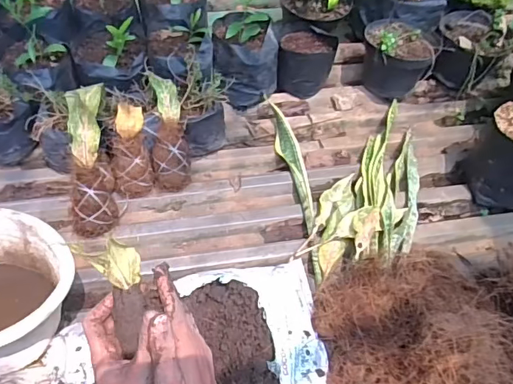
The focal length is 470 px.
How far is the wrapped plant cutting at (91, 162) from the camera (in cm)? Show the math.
Opposite edges: (79, 88), (98, 237)
Real size ~ 27.5 cm
Apparent size = sqrt((98 - 79)**2 + (237 - 88)**2) = 150 px
Depth = focal length * real size / apparent size = 470 * 27.5 / 150 = 86.2 cm
